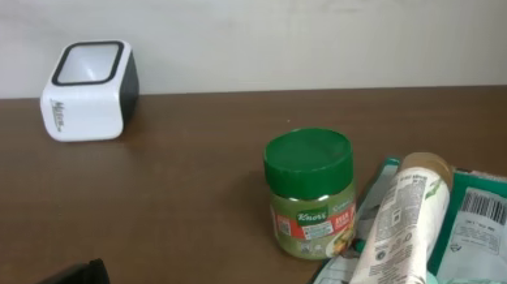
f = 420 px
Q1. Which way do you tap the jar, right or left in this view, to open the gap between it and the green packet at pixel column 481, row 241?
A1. left

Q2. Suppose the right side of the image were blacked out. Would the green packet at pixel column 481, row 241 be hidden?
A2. yes

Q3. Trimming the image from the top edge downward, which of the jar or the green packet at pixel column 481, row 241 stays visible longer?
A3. the green packet

